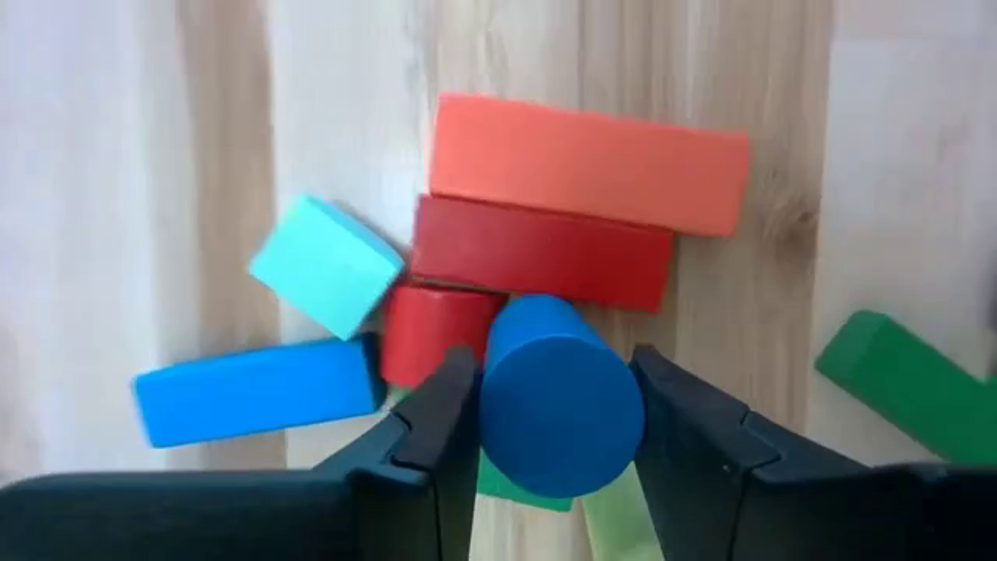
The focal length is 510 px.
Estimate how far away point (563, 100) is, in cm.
15.7
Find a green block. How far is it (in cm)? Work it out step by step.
Location: (877, 360)
Endpoints: (897, 424), (942, 355)
Size in pixels = √((942 − 897)² + (424 − 355)²) = 82 px
Physical size ≈ 2.4 cm
Distance from the camera = focal length × physical size ÷ size in pixels = 510 × 2.4 ÷ 82 = 14.9 cm
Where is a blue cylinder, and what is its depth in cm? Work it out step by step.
Location: (563, 402)
Endpoints: (491, 458), (608, 347)
Size in pixels = √((608 − 491)² + (458 − 347)²) = 161 px
Physical size ≈ 2.9 cm
Distance from the camera = focal length × physical size ÷ size in pixels = 510 × 2.9 ÷ 161 = 9.2 cm
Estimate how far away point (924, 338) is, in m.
0.159
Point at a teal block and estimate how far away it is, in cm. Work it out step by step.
Location: (327, 264)
Endpoints: (277, 228), (378, 301)
Size in pixels = √((378 − 277)² + (301 − 228)²) = 125 px
Physical size ≈ 3.6 cm
Distance from the camera = focal length × physical size ÷ size in pixels = 510 × 3.6 ÷ 125 = 14.7 cm
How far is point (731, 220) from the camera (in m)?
0.144
